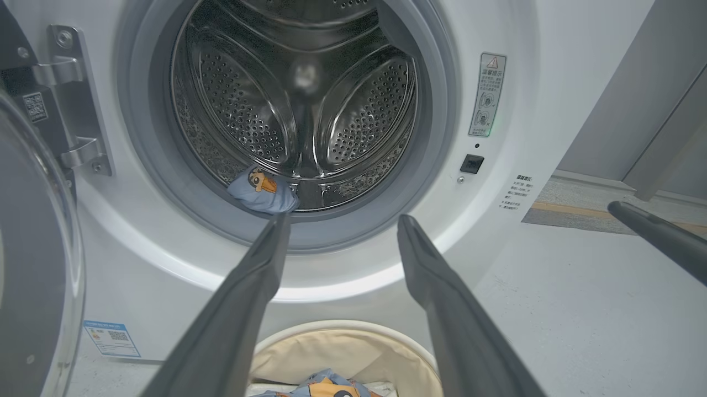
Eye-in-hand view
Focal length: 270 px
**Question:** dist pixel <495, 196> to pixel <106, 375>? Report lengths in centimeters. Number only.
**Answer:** 69.4

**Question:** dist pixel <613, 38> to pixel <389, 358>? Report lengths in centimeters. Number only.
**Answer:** 49.2

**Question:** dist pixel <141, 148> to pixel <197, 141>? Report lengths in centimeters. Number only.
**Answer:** 7.5

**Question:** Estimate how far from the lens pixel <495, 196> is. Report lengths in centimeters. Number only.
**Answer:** 31.9

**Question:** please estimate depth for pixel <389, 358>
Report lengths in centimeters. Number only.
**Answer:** 43.4

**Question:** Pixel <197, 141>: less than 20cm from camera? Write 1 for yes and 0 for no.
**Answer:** 0

